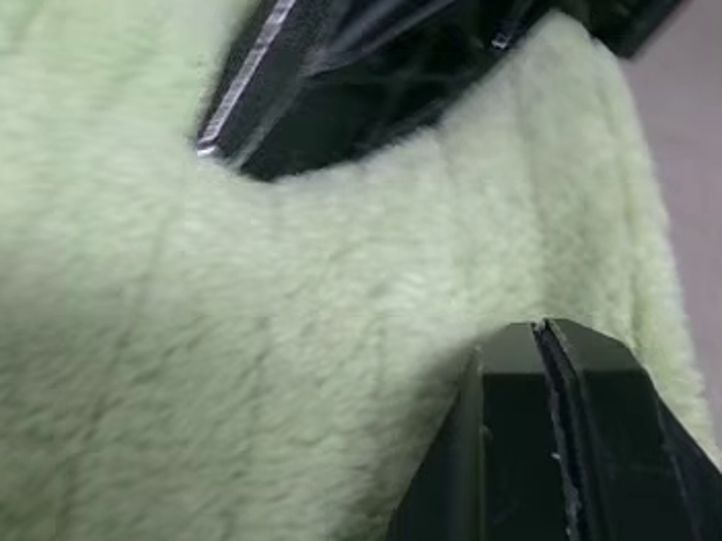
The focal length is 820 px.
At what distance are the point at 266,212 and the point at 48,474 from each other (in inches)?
1.66

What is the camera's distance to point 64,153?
96mm

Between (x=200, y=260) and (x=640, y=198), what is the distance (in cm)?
6.6

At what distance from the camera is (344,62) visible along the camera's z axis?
0.342 ft

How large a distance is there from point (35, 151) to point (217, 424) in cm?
3.8

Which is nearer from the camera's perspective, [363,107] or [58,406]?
[58,406]

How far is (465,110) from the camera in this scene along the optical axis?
126 millimetres

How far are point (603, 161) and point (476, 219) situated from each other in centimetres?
2.4

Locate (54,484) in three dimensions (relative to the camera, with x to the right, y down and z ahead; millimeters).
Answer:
(-26, 18, 73)

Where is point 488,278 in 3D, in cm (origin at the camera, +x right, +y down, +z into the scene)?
(1.8, 0.1, 11.0)

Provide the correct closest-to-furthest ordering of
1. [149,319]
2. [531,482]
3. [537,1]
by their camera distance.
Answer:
1. [531,482]
2. [149,319]
3. [537,1]

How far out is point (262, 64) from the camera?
105mm

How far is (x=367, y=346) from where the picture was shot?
0.095 m

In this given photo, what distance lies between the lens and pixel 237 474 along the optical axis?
79 mm

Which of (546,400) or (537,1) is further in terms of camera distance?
(537,1)

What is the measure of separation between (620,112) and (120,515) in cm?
9.5

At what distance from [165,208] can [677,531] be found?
66mm

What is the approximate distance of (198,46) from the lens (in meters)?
0.116

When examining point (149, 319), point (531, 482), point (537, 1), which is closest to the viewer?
point (531, 482)

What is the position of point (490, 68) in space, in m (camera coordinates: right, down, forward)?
(0.020, -0.031, 0.125)

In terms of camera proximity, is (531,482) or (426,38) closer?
(531,482)

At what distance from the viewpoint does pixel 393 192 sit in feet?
0.371

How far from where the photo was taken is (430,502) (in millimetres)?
69
